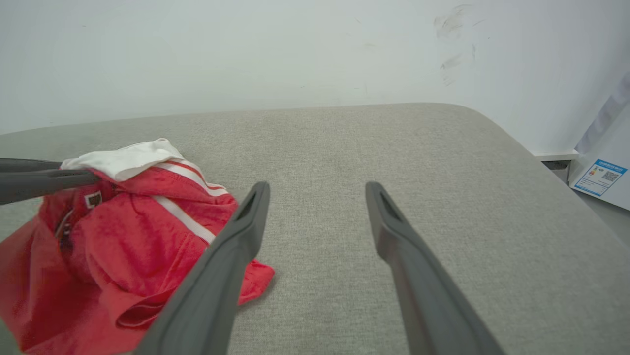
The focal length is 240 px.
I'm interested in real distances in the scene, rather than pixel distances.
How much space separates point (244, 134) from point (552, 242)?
38.7 cm

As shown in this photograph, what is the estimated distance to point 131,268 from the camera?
163mm

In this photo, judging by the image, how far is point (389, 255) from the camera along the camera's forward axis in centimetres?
8.1

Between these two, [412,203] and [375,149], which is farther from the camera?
[375,149]

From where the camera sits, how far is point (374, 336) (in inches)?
6.63

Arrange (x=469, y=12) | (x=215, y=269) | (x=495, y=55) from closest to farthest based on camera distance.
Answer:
(x=215, y=269), (x=469, y=12), (x=495, y=55)

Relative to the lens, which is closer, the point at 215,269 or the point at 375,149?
the point at 215,269

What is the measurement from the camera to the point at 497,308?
0.18 meters

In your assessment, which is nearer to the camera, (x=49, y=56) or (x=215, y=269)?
(x=215, y=269)

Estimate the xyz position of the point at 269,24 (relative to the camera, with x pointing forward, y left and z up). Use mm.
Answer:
(523, 98, 330)

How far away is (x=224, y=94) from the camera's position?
618mm

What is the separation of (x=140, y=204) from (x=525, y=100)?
0.86m

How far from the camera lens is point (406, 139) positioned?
13.61 inches

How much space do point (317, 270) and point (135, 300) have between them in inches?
5.12

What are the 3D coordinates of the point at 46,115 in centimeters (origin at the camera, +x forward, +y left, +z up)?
(64.6, 76.9, 17.0)

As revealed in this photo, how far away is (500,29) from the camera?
0.53 m

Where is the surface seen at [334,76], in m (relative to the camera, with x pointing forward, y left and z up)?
(0.593, -0.050, 0.244)

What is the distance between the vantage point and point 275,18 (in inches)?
20.33

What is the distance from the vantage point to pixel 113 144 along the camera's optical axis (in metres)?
0.37

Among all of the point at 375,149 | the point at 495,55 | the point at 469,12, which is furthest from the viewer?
the point at 495,55

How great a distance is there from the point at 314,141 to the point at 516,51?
583mm

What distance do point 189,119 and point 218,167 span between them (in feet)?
0.64

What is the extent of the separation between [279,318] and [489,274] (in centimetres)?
17.6
